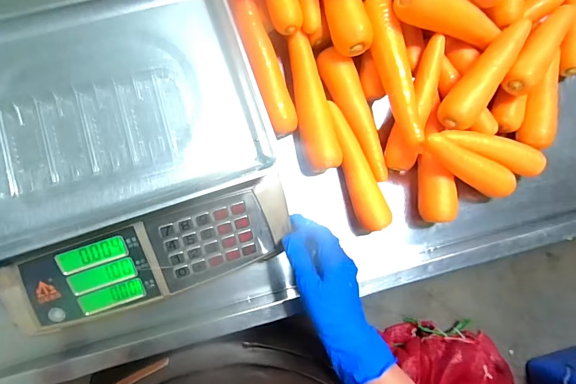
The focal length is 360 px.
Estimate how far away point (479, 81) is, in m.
0.478
